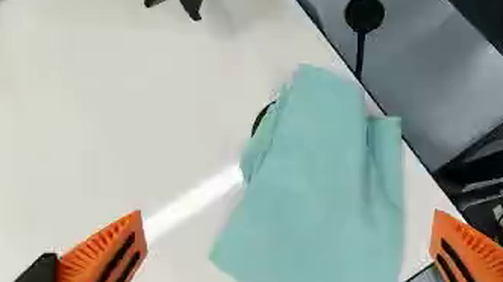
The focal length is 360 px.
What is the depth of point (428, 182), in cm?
37.8
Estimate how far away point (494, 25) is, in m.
0.37
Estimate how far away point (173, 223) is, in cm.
39.0
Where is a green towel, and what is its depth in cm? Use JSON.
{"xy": [309, 240], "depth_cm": 35.9}
